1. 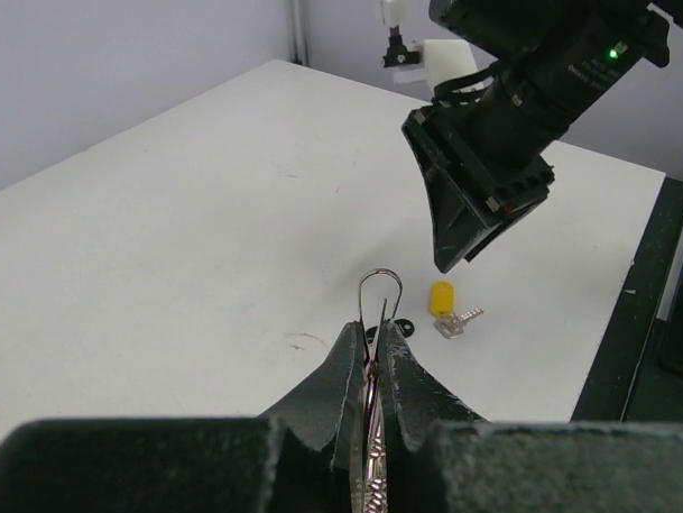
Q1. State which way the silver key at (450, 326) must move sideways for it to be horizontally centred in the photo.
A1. left

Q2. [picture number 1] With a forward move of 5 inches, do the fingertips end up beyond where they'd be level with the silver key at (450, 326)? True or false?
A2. false

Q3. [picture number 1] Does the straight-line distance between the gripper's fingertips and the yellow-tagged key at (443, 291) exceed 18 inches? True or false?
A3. false

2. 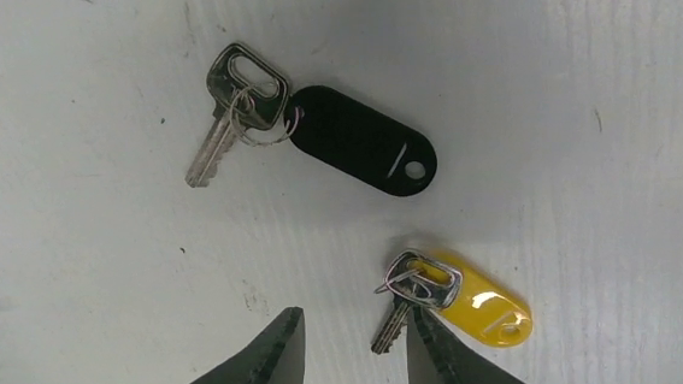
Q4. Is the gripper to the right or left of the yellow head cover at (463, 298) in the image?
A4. left

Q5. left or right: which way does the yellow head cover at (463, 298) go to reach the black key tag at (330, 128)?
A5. left

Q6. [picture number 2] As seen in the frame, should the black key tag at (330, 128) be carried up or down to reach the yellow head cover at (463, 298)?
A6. down

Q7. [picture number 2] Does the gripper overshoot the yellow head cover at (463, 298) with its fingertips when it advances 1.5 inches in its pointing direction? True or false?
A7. true

